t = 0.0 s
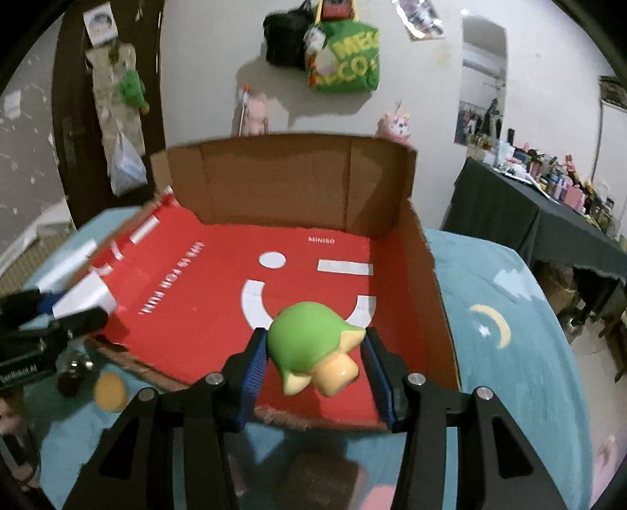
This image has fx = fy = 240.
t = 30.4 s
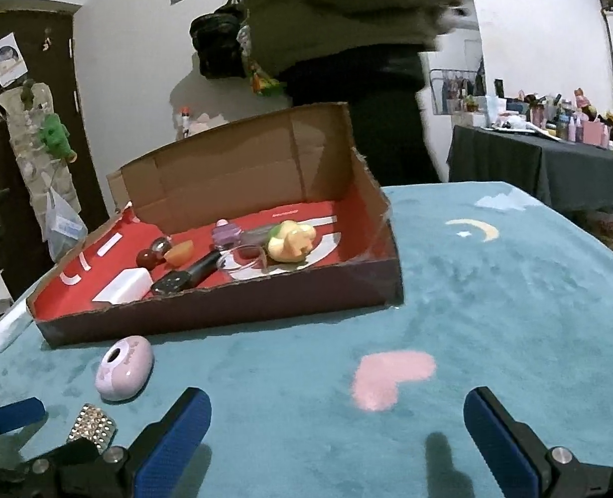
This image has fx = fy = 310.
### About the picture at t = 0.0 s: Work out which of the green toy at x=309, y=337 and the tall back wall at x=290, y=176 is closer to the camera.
The green toy

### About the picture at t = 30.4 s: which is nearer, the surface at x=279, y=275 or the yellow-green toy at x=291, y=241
The surface at x=279, y=275

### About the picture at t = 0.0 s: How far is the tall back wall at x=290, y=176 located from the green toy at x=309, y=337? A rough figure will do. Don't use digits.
Twenty-six centimetres

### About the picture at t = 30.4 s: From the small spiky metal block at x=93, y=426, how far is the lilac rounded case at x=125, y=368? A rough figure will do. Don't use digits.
Five centimetres

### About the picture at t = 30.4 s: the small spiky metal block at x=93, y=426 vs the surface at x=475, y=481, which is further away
The small spiky metal block at x=93, y=426

